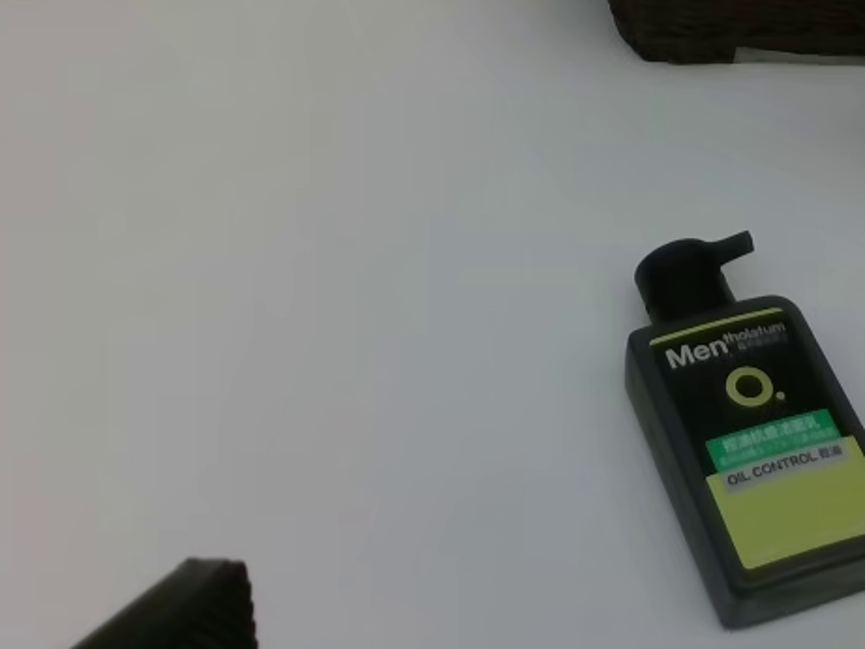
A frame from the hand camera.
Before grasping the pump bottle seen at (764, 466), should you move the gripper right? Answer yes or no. Yes.
